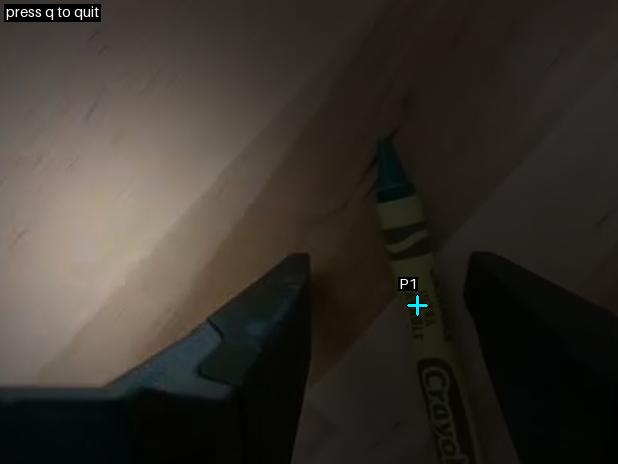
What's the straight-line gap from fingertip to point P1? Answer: 1.1 cm
